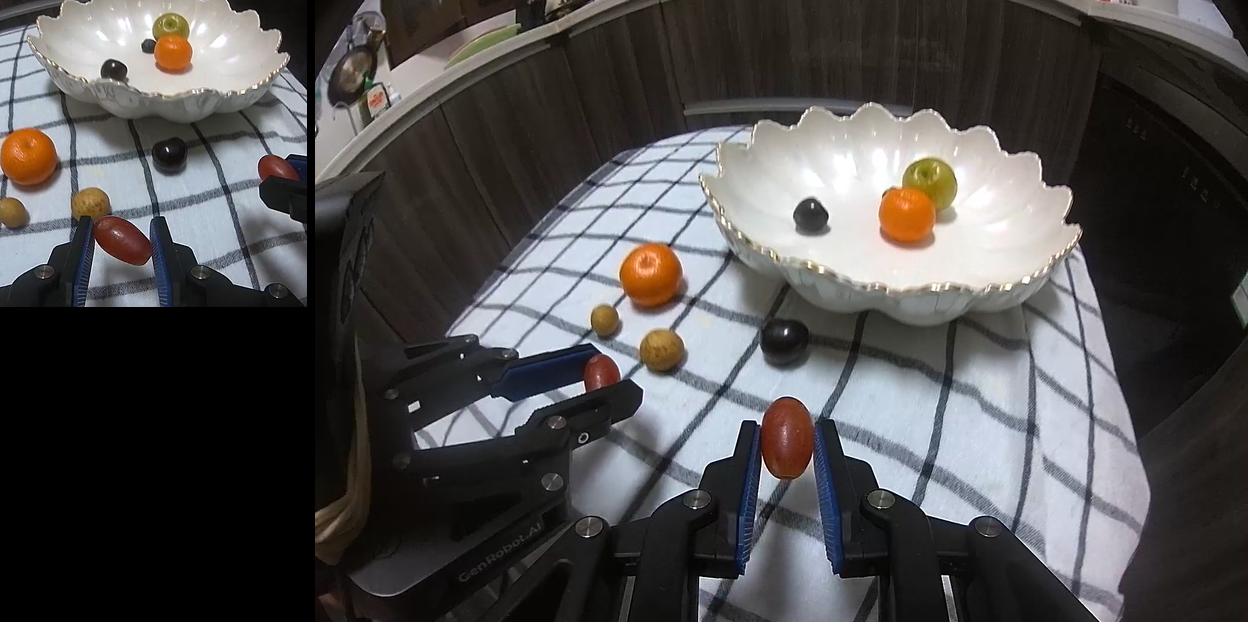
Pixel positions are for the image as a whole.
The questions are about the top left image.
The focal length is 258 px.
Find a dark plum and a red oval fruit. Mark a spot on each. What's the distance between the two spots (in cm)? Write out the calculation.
Dark plum: pixel (169, 155), depth ≈ 19.8 cm
Red oval fruit: pixel (122, 240), depth ≈ 11.1 cm
Difference across the image ≈ 5.3 cm
Depth difference = 19.8 - 11.1 = 8.7 cm
Distance = √(difference across the image² + depth difference²) = √(5.3² + 8.7²) = 10.2 cm
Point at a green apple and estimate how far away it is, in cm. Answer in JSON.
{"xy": [170, 25], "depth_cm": 28.6}
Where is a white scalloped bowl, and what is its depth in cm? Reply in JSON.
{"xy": [82, 19], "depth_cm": 31.8}
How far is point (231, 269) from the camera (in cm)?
15.4
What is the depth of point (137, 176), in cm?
20.8
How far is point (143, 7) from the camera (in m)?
0.341
